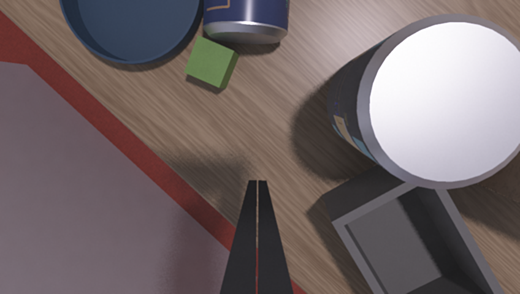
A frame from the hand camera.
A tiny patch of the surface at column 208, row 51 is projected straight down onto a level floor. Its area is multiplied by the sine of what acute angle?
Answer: 90°
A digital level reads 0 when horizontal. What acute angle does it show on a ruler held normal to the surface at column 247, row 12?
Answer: 81°
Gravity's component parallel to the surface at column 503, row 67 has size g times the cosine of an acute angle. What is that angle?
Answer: 90°
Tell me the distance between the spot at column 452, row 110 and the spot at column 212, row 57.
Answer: 149 mm
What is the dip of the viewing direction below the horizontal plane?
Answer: 81°
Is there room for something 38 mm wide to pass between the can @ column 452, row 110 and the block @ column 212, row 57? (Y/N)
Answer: Y
